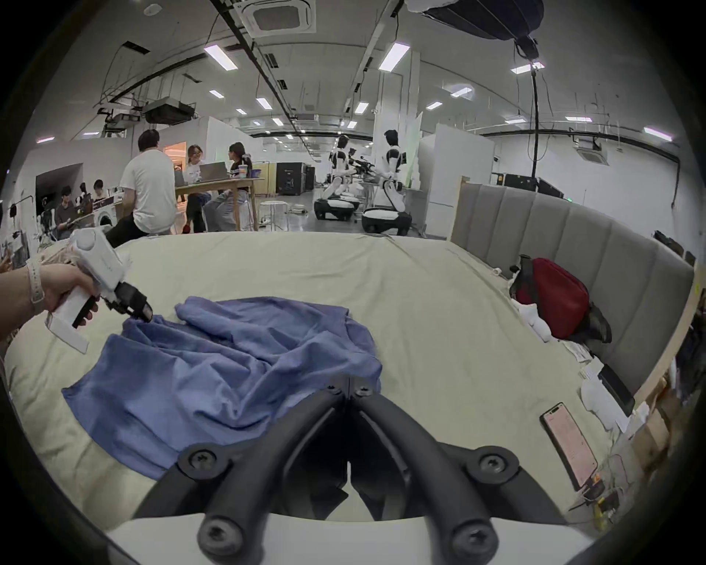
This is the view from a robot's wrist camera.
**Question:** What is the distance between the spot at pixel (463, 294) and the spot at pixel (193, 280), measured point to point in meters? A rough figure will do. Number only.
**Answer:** 0.8

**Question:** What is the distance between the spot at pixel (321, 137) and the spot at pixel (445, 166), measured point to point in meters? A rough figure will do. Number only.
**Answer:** 5.7

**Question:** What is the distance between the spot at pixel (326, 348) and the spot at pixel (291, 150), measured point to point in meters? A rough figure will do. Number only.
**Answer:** 8.1

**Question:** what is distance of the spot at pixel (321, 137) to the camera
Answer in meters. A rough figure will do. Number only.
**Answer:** 6.2

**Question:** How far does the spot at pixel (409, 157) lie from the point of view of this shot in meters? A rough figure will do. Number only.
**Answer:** 3.0

